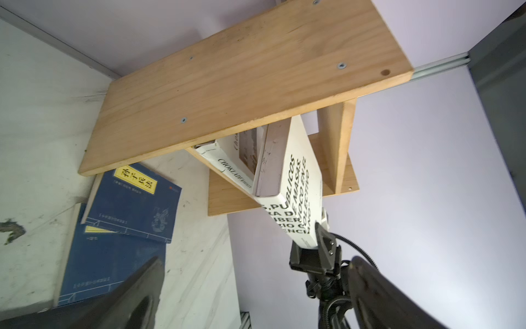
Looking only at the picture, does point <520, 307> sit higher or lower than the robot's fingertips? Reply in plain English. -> In the picture, point <520, 307> appears lower than the robot's fingertips.
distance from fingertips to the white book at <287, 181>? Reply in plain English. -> The gap between the jaw tips and the white book at <287, 181> is about 0.139 meters.
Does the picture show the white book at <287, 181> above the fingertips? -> Yes.
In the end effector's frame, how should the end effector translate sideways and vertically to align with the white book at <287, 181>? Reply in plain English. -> The sideways and vertical offset from the gripper's axis to the white book at <287, 181> is 0.038 meters to the right and 0.032 meters down.
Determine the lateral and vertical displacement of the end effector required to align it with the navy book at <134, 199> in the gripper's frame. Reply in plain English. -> To line the gripper up with the navy book at <134, 199> in its own frame, it should move 0.242 meters to the left and 0.139 meters down.
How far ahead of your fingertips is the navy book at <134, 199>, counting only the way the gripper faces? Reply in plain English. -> Depth-wise, along the approach, the navy book at <134, 199> lies in front of the fingers by 0.239 meters.
